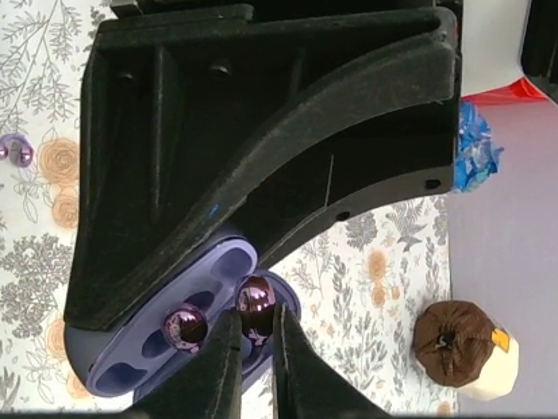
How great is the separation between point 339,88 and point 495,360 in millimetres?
672

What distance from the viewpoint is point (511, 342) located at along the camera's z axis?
0.735m

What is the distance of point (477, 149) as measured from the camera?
669 millimetres

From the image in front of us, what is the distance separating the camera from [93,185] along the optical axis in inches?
5.87

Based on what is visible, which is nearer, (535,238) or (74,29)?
(74,29)

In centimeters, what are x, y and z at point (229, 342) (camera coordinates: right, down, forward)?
(-1.1, 2.8, 11.1)

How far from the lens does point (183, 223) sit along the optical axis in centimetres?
13.8

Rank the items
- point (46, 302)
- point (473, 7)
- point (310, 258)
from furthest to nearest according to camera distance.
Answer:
point (310, 258), point (46, 302), point (473, 7)

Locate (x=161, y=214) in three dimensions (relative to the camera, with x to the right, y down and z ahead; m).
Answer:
(-0.032, 0.001, 0.142)

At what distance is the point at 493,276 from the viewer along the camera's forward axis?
0.815 metres

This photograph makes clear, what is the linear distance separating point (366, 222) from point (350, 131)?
0.530 m

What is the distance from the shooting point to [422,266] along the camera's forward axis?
78.2 centimetres

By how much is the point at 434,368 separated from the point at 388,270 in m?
0.146

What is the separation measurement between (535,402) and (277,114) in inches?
31.68

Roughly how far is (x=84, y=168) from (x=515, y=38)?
0.413 feet

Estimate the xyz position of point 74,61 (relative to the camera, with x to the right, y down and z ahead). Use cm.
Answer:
(-17.3, -12.4, 45.2)

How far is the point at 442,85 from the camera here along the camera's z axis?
133 mm

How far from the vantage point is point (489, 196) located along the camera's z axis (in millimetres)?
817

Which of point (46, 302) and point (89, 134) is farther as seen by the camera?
point (46, 302)

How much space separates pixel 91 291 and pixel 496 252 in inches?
30.38

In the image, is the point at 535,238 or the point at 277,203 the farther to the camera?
the point at 535,238

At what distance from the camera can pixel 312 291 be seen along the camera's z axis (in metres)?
0.630

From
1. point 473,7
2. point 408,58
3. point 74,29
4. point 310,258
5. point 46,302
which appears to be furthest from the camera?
point 310,258
